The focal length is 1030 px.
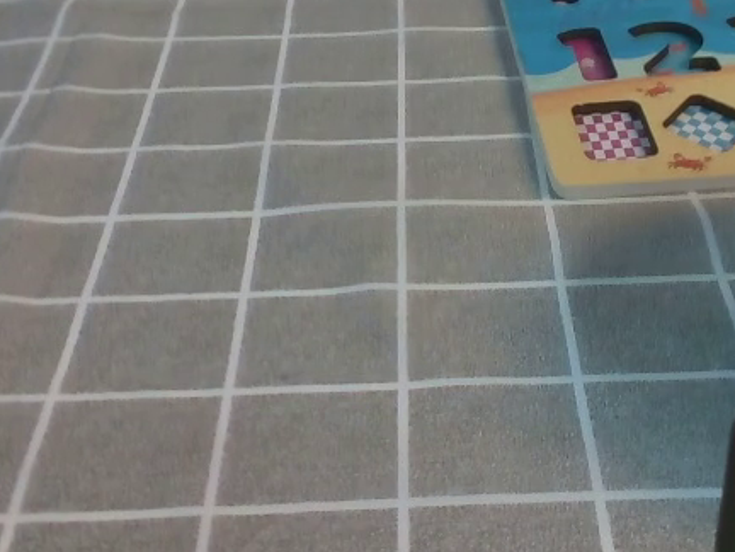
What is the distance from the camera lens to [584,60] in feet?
1.264

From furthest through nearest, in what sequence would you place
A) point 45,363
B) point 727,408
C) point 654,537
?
1. point 45,363
2. point 727,408
3. point 654,537

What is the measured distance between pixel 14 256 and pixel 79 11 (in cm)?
16.7

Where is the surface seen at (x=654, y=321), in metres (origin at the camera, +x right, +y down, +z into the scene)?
(0.081, 0.013, 0.288)

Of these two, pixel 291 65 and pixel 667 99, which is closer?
pixel 667 99

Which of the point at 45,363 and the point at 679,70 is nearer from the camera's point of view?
the point at 45,363

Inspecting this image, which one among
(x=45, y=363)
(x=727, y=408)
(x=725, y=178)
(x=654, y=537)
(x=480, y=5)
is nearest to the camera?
(x=654, y=537)

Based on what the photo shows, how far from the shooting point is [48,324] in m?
0.306

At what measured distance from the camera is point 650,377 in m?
0.273

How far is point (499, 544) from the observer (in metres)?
0.239

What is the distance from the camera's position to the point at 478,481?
0.826 ft

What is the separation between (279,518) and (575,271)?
4.58 inches

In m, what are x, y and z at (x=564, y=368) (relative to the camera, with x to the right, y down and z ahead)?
(0.053, 0.025, 0.277)

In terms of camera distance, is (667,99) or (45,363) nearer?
(45,363)

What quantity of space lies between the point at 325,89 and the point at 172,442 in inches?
6.69

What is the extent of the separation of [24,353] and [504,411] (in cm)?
13.6

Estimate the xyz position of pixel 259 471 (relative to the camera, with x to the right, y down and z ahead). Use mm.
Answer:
(-27, 49, 260)

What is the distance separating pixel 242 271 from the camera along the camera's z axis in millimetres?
317

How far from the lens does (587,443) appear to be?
0.258 m

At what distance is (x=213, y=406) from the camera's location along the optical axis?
27.7cm

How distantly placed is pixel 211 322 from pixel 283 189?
2.53 inches

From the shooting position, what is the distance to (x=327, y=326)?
29.6cm

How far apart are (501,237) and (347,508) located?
0.108 metres
